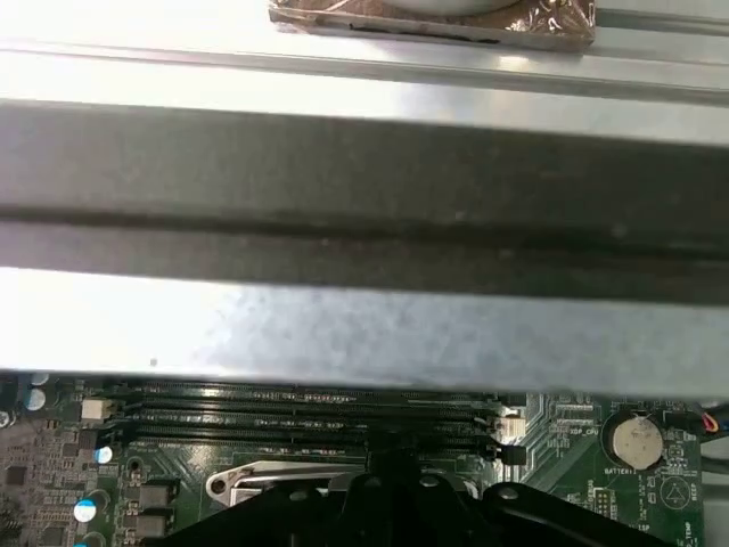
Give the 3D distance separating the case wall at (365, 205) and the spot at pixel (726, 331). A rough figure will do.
Around 28 millimetres, point to point.
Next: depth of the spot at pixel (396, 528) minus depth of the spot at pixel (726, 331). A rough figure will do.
It's 71 millimetres farther away.
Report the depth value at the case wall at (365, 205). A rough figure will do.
It's about 31 millimetres away.
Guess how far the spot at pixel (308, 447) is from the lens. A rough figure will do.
172 millimetres.
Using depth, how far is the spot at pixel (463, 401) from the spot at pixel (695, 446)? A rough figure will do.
They're about 97 millimetres apart.
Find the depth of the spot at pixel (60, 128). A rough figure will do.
30 millimetres.
